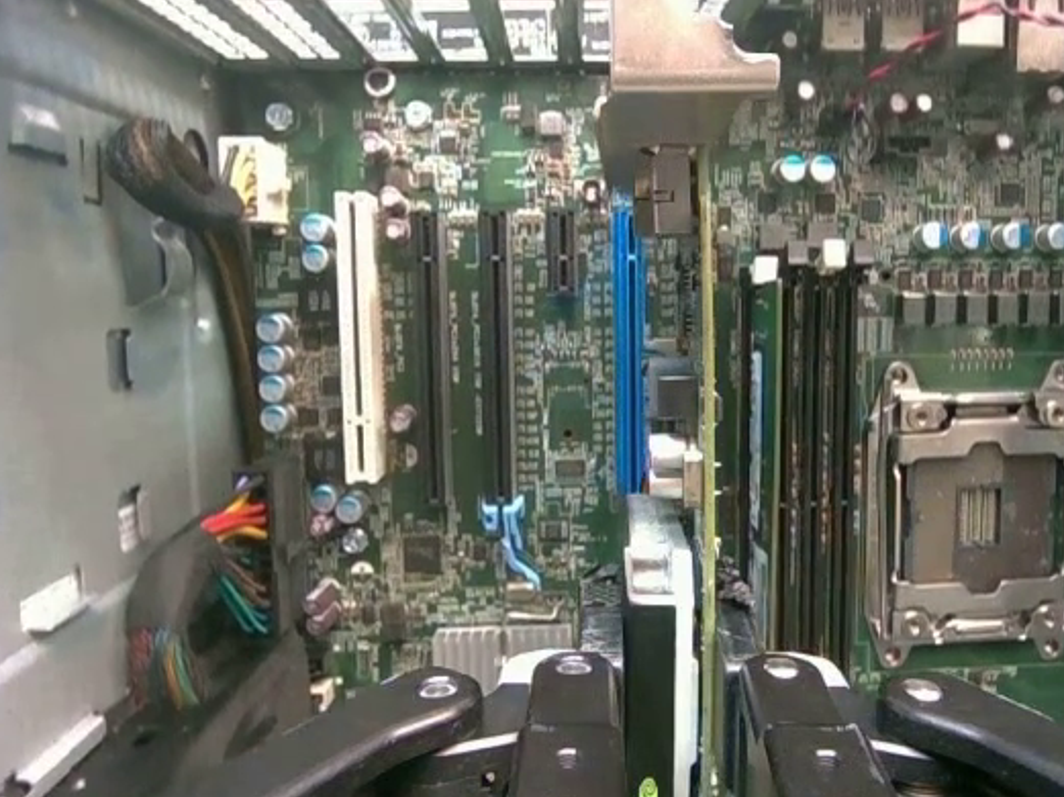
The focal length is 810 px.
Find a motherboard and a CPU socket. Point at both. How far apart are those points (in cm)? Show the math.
Motherboard: pixel (940, 229), depth ≈ 25.0 cm
CPU socket: pixel (977, 475), depth ≈ 26.3 cm
Gap in the image plane ≈ 8.0 cm
Depth gap = 26.3 - 25.0 = 1.3 cm
Total distance = √(gap in the image plane² + depth gap²) = √(8.0² + 1.3²) = 8.1 cm
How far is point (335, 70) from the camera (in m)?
0.242
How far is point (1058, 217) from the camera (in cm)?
26.0
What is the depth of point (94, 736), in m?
0.170
